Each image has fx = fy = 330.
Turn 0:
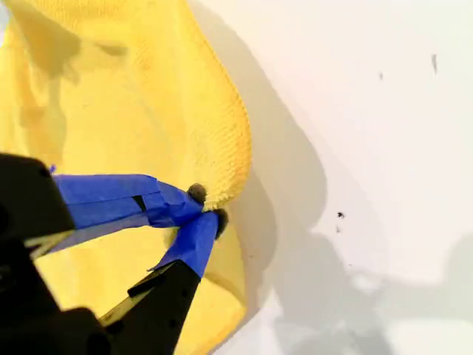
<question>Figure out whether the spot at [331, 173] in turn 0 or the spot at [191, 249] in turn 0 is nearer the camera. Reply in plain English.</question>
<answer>Between the spot at [191, 249] in turn 0 and the spot at [331, 173] in turn 0, the one closer to the camera is the spot at [191, 249] in turn 0.</answer>
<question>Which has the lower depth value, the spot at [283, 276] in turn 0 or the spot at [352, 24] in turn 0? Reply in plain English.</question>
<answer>Depth-wise, of the spot at [283, 276] in turn 0 and the spot at [352, 24] in turn 0, the nearer is the spot at [352, 24] in turn 0.</answer>
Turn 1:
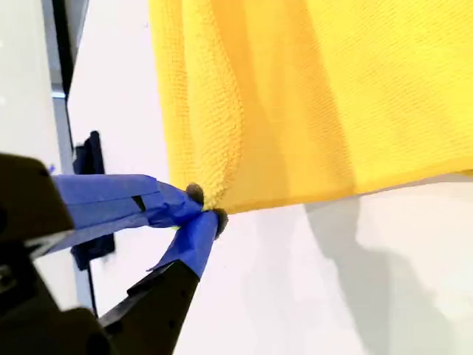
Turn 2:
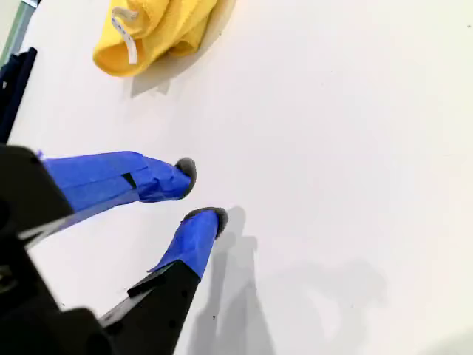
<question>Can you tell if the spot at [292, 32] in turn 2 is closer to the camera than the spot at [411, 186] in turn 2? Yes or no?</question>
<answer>No.</answer>
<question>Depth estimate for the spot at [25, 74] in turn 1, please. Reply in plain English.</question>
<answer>The z-distance from the camera to the spot at [25, 74] in turn 1 is 960 mm.</answer>
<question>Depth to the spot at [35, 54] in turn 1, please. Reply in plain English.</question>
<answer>The spot at [35, 54] in turn 1 is at a depth of 989 mm.</answer>
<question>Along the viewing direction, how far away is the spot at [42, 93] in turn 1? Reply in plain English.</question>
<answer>Looking through the camera, the spot at [42, 93] in turn 1 is about 987 mm away.</answer>
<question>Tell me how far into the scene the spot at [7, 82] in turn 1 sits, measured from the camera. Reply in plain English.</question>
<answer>The camera sees the spot at [7, 82] in turn 1 at a depth of 922 mm.</answer>
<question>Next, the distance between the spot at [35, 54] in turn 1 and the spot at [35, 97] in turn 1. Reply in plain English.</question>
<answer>A straight line from the spot at [35, 54] in turn 1 to the spot at [35, 97] in turn 1 would be 133 mm long.</answer>
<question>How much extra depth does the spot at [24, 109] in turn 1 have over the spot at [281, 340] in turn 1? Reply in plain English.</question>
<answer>The distance from the camera to the spot at [24, 109] in turn 1 exceeds that to the spot at [281, 340] in turn 1 by 693 mm.</answer>
